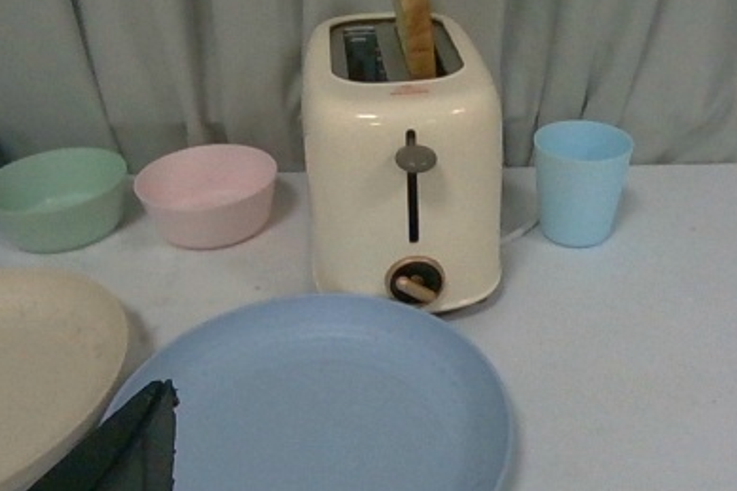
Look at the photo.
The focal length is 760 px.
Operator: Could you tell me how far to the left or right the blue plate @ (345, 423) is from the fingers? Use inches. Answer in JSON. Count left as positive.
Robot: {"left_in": 1.4}
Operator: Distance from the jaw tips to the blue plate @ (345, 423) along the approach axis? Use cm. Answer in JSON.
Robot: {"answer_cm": 24.3}
